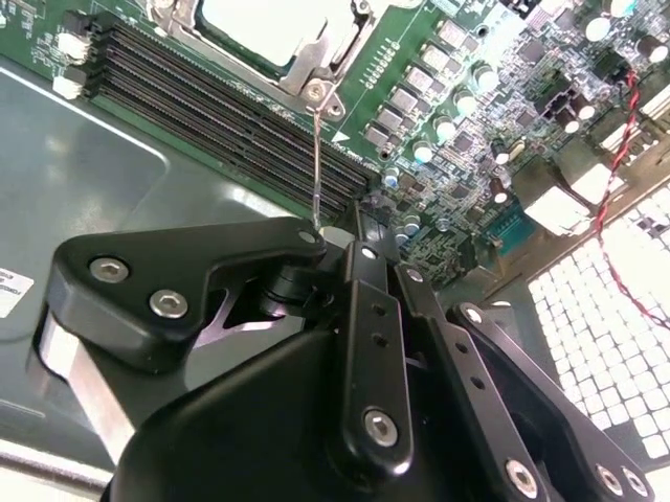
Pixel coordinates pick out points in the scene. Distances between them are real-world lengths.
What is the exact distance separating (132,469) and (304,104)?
166 mm

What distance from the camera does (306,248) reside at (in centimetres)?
10.9

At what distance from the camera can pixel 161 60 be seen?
181 mm

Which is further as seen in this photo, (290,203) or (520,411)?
(290,203)

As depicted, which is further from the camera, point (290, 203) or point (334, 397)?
point (290, 203)

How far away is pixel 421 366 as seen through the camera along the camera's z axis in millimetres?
91

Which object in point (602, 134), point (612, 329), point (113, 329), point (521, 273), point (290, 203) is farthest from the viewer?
point (290, 203)

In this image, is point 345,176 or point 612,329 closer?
point 612,329

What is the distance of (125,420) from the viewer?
62 mm

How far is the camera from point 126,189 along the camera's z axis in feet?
0.601

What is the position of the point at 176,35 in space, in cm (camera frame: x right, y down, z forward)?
(-6.6, -9.0, 17.2)

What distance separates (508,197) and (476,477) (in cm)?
16.9

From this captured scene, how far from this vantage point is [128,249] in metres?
0.078

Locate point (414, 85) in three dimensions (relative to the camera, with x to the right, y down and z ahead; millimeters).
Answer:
(33, -68, 172)

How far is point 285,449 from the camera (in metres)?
0.061

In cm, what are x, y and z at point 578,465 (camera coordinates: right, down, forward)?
(4.8, 4.2, 8.0)

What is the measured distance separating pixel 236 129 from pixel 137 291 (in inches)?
5.71

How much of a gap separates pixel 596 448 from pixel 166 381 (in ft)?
0.283

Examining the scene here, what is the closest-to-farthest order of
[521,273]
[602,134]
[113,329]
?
1. [113,329]
2. [602,134]
3. [521,273]

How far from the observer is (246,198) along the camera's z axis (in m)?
0.222

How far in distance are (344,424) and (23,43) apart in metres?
0.223

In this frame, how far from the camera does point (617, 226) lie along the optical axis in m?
0.168

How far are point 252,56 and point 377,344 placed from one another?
0.469 feet
